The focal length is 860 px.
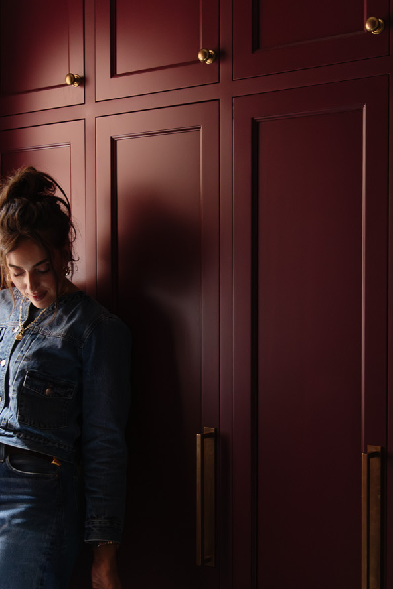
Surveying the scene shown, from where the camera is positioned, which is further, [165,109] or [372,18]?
[165,109]

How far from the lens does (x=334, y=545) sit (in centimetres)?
174

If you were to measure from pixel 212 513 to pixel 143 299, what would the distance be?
537 mm

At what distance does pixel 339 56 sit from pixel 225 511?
39.4 inches

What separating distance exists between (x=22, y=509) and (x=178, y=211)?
771mm

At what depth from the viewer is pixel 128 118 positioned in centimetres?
213

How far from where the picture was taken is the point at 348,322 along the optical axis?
1.74 meters

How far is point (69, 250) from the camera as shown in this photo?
2.16 metres

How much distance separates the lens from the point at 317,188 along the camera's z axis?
179 cm

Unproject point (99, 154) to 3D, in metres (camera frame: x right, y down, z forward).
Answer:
(-0.24, -0.34, 2.19)

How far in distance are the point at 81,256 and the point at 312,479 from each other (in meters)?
0.84

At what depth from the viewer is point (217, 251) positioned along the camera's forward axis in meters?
1.95

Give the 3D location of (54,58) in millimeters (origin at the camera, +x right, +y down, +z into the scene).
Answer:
(-365, -609, 2322)

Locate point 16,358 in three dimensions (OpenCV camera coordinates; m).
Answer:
(-0.42, 0.15, 2.04)

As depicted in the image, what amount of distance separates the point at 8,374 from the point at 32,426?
0.48 ft

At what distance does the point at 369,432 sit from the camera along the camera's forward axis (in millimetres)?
1695

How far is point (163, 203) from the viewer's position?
2061 mm

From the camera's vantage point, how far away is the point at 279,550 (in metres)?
1.82

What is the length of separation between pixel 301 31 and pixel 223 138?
28 cm

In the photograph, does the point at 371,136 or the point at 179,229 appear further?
the point at 179,229
